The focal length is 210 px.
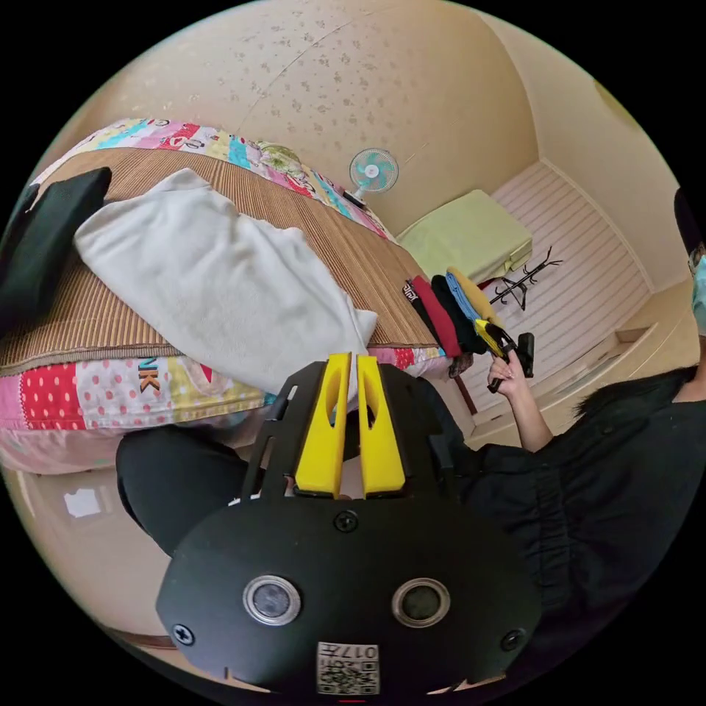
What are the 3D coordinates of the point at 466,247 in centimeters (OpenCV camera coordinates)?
(121.4, -125.4, 191.3)

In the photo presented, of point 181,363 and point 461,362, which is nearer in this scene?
point 181,363

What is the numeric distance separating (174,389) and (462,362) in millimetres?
1082

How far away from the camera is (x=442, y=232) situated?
202.2cm

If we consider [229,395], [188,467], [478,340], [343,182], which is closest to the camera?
[188,467]

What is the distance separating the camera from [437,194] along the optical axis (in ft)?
5.98

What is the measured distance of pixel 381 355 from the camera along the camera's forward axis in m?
0.52

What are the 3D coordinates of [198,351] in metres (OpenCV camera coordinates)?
(-0.196, -0.012, 0.211)

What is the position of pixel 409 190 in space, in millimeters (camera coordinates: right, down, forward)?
(553, -1784, 1697)

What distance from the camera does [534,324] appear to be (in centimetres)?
194.3

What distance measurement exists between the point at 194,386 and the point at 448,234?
2.63 metres

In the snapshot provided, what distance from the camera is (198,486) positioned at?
16.3 centimetres

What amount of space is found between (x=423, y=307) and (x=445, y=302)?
0.10 m

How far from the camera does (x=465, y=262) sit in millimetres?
1944

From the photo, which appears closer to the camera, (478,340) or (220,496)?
(220,496)

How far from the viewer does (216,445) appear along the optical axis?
0.24 metres

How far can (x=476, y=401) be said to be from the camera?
2.54 meters

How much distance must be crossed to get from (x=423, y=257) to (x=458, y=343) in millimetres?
1789

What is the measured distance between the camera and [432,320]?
0.83 m

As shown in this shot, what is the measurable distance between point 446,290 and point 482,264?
159.8 centimetres

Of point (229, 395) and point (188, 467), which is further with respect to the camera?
point (229, 395)

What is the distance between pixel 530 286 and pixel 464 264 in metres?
0.96

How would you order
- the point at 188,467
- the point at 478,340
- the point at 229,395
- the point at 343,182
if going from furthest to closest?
the point at 343,182, the point at 478,340, the point at 229,395, the point at 188,467
